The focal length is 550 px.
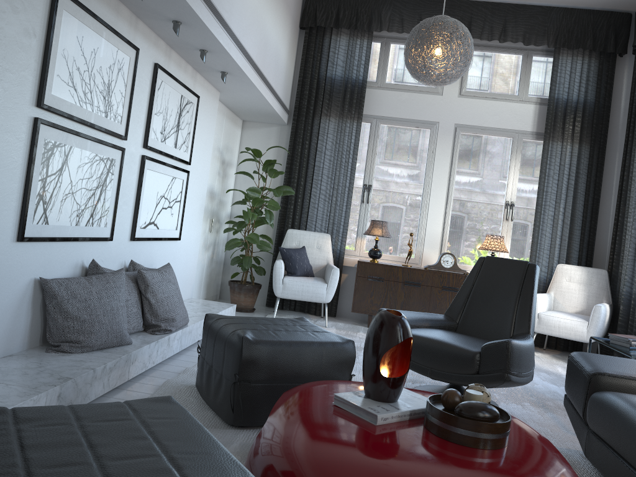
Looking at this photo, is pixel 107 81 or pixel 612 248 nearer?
pixel 107 81

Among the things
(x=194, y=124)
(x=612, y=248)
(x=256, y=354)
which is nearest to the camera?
(x=256, y=354)

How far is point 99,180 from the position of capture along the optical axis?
2.85 m

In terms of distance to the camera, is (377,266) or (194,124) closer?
(194,124)

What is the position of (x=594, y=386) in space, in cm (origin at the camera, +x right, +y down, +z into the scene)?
(115, 71, 230)

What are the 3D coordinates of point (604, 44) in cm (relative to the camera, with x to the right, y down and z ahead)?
(275, -165, 527)

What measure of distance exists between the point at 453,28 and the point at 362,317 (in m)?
2.94

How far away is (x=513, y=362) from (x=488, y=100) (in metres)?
3.58

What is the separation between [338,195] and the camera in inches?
219

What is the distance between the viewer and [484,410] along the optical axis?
1.52m

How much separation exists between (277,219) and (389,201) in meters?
1.17

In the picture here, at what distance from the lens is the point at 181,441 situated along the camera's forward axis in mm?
1142

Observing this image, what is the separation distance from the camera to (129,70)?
3.01 metres

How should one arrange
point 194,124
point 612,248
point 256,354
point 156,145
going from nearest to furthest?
point 256,354
point 156,145
point 194,124
point 612,248

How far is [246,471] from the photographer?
1.06 metres

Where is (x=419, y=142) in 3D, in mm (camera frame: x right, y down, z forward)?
(1035, -753, 5610)

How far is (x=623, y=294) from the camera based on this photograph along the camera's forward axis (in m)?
4.64

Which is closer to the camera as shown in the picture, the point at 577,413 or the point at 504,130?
the point at 577,413

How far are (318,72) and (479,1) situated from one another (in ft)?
5.65

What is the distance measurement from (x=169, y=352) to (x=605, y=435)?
7.19 ft

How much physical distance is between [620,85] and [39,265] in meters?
5.34

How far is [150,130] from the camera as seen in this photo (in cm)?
336

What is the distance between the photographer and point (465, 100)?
18.2 ft
